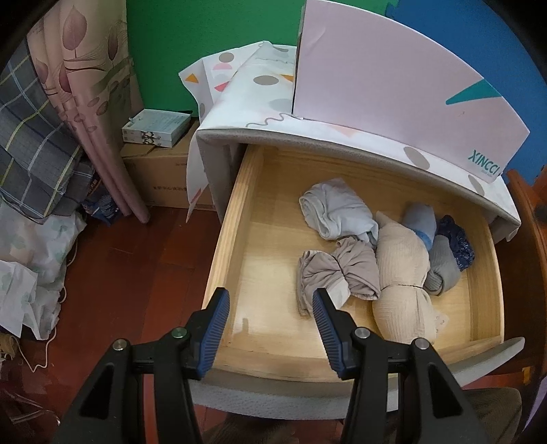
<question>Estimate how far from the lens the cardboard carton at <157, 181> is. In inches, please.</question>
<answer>21.1</answer>
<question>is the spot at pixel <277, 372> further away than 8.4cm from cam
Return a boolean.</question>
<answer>True</answer>
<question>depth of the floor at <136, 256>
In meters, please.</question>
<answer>0.574</answer>
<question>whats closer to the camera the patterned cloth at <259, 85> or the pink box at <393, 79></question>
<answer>pink box</answer>
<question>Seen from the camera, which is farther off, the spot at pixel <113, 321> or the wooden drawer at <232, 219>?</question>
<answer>spot at pixel <113, 321></answer>
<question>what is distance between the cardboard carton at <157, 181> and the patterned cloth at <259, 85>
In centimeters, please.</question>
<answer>46.1</answer>
